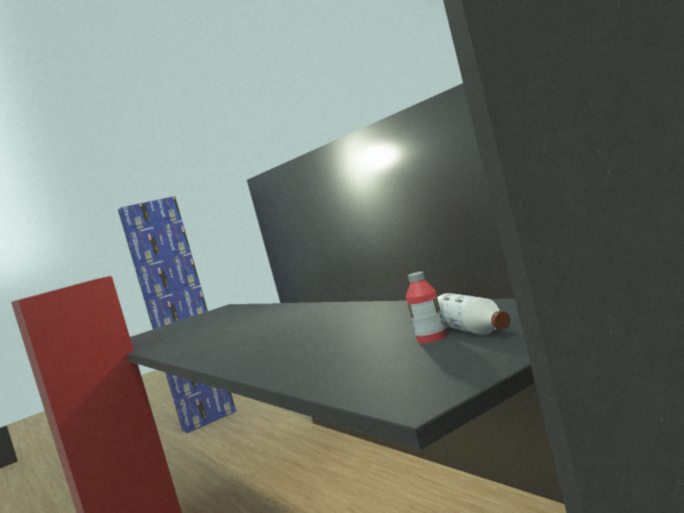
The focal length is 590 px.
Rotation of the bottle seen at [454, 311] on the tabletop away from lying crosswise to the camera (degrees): 73
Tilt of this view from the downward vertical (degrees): 85
